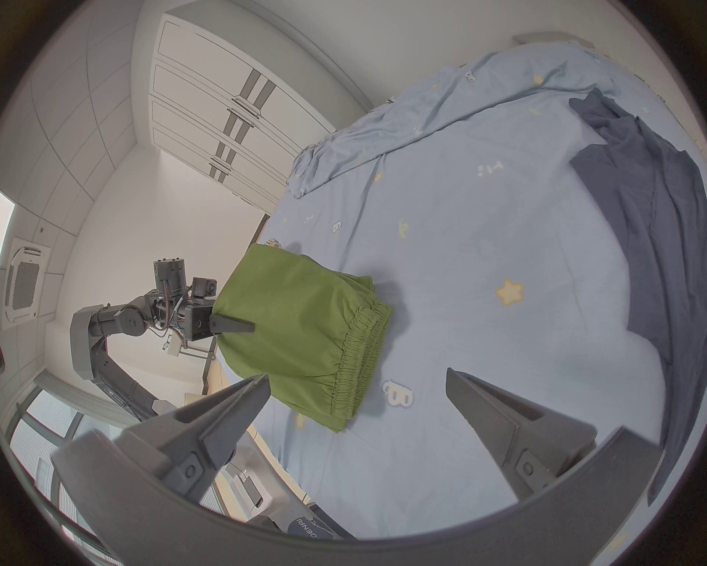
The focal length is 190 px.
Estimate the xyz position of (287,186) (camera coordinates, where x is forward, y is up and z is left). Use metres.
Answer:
(1.149, 0.644, 0.434)

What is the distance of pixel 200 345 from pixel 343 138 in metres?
3.624

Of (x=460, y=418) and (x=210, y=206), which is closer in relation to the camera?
(x=460, y=418)

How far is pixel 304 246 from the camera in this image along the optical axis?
623 millimetres

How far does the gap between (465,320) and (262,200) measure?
2350 mm

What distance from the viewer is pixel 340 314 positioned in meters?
0.270

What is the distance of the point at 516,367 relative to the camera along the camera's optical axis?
6.31 inches

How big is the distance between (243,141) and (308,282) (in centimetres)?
166.7

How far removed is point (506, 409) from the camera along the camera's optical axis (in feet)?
0.158

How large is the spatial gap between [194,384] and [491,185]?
13.261 ft

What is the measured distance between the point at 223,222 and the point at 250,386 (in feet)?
12.037

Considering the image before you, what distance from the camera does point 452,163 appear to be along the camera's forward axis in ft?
1.092

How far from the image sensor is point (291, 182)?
99.0 centimetres

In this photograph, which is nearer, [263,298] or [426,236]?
[263,298]

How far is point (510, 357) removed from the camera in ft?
0.557

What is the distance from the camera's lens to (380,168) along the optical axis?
20.15 inches

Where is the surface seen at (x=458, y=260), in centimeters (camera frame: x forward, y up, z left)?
(26.1, 3.3, -15.7)

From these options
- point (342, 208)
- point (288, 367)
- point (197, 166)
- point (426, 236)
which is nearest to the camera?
point (288, 367)

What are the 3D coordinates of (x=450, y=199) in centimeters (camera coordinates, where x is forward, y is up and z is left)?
(30.9, 15.2, -17.8)

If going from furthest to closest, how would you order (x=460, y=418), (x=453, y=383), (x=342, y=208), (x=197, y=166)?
(x=197, y=166)
(x=342, y=208)
(x=460, y=418)
(x=453, y=383)

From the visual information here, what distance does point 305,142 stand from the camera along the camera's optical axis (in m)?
1.147

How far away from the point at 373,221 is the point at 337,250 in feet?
0.381
